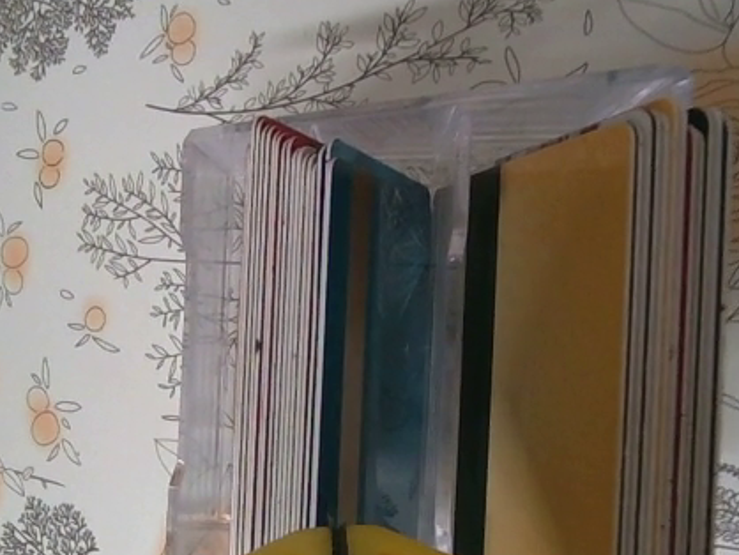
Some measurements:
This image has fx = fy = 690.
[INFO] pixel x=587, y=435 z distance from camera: 0.095 meters.
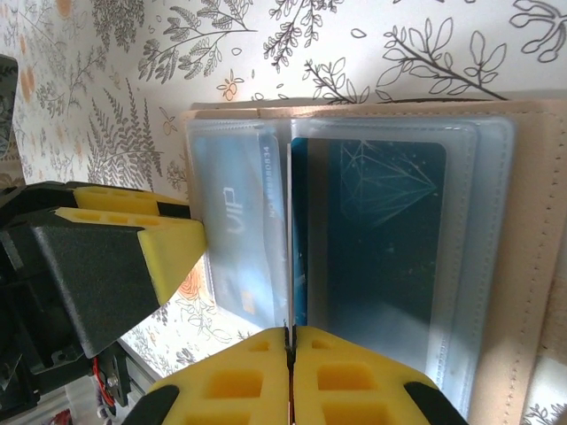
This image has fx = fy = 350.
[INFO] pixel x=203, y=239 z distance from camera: 0.171 meters.
